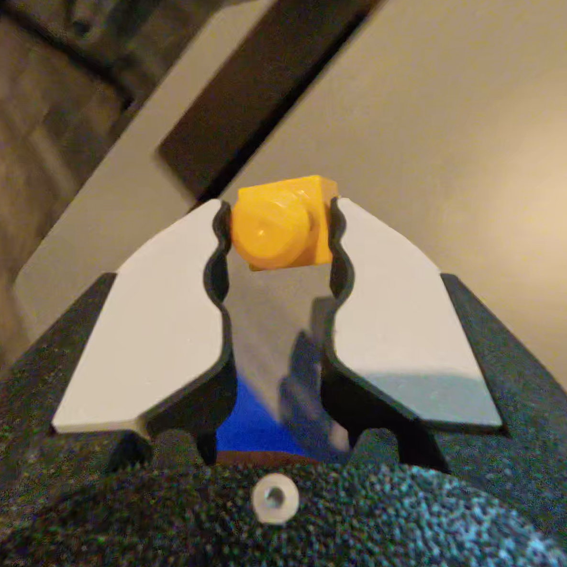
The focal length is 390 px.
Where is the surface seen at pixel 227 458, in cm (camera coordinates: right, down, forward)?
(-4.7, 13.7, 33.4)

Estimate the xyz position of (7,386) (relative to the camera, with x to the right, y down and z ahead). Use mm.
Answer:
(-48, 17, 69)

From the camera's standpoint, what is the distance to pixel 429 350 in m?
0.078

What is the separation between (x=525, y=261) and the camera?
0.867 ft

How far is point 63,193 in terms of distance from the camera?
1.769 metres

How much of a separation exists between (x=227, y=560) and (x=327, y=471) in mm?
16

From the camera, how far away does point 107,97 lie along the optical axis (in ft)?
5.599

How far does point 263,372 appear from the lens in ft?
1.129

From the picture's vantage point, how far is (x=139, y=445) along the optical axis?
66 mm

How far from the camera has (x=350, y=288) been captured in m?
0.092

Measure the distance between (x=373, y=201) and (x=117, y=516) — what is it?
29.5 cm

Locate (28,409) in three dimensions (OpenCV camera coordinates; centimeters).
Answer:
(-4.2, 2.0, 6.6)

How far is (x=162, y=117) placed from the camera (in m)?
0.429

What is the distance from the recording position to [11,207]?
1.948 meters
